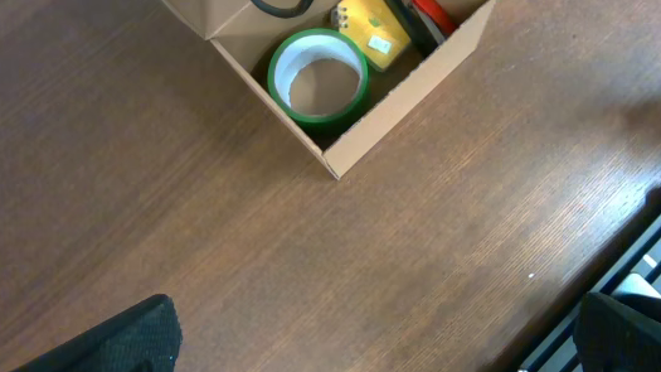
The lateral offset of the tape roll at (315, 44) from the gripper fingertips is 0.064 meters to the left.
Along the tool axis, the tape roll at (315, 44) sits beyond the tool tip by 0.327 meters.
